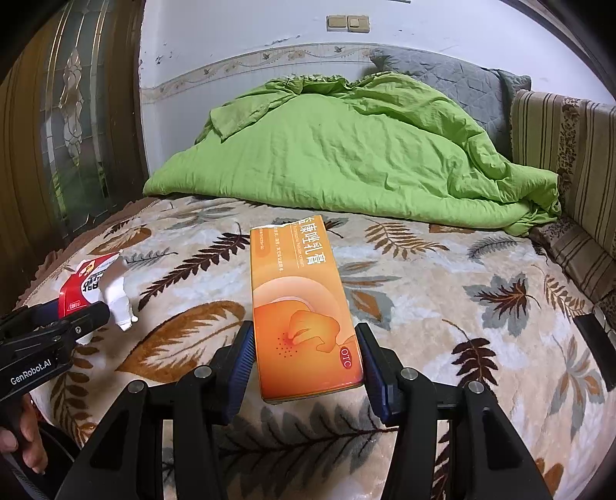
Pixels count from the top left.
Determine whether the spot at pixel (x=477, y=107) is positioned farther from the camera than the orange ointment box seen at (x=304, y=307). Yes.
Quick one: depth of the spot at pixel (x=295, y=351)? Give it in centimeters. Estimated at 9.7 cm.
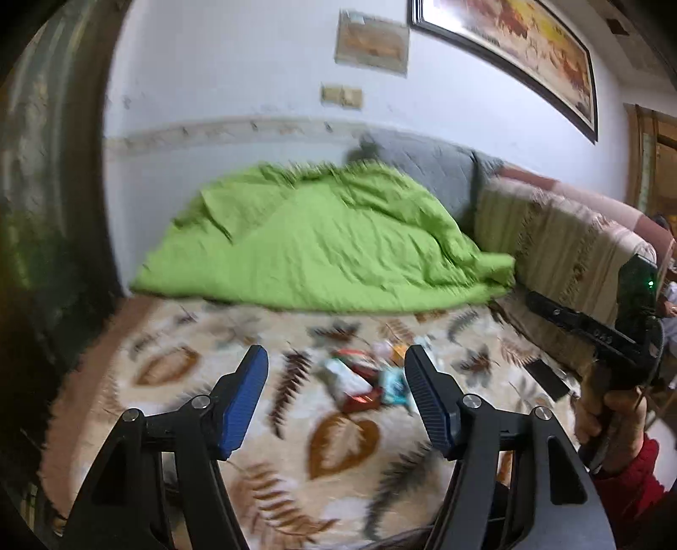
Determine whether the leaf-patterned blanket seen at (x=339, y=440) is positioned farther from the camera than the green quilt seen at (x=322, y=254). No.
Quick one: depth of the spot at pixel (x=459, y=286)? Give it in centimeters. Estimated at 82.6 cm.
